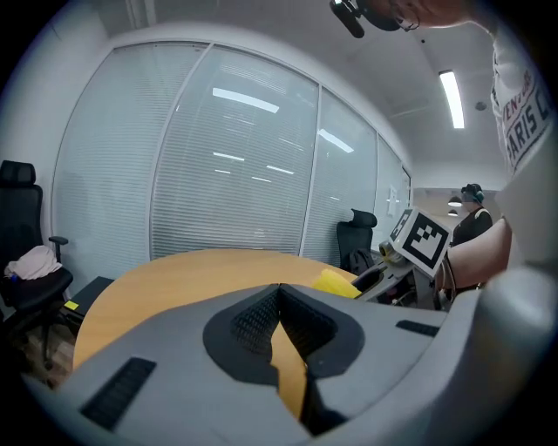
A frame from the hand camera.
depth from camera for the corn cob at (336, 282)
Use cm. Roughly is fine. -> 18
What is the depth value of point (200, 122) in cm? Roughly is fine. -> 65
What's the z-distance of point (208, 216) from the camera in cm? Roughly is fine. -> 75
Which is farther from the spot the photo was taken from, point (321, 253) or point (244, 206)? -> point (321, 253)
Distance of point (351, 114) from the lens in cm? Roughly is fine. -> 116
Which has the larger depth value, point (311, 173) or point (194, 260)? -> point (311, 173)
